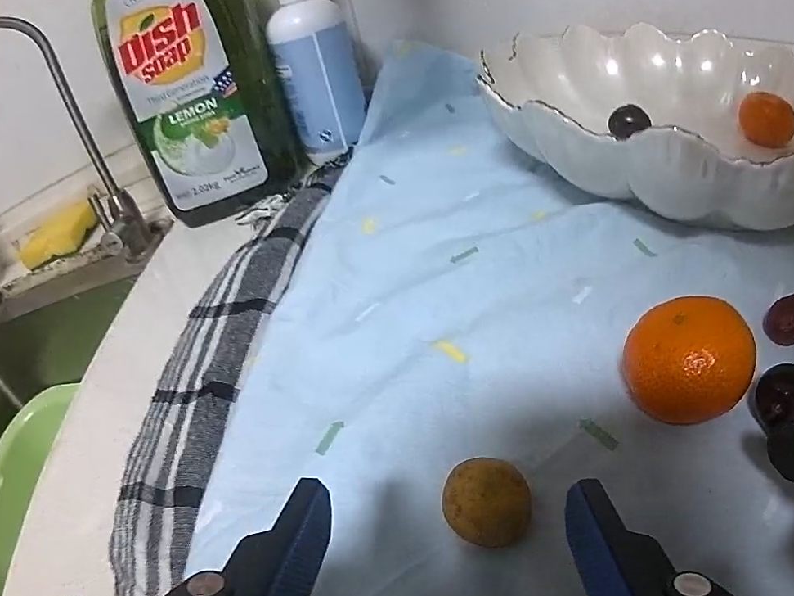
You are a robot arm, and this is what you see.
[request] If you edit the photo so the green dish soap bottle seen at 182,72 and the white pump bottle seen at 312,58 trade places, would the white pump bottle seen at 312,58 then be on the right or left of the green dish soap bottle seen at 182,72?
[reply] Left.
[request] Would the lens need a longer focus distance for the green dish soap bottle seen at 182,72 than for the small brown fruit seen at 484,514?
[reply] Yes.
[request] Considering only the small brown fruit seen at 484,514 and the white pump bottle seen at 312,58, is the small brown fruit seen at 484,514 in the background or the foreground?
[reply] The foreground.
[request] An instruction says 'move ___ from the green dish soap bottle seen at 182,72 to reach the small brown fruit seen at 484,514' in the camera's view. Which word would make it wrong, right or left?
[reply] Left.
[request] If a vertical crop line were drawn between the white pump bottle seen at 312,58 and the small brown fruit seen at 484,514, which side, left or right, should you keep to retain the small brown fruit seen at 484,514?
[reply] Right.
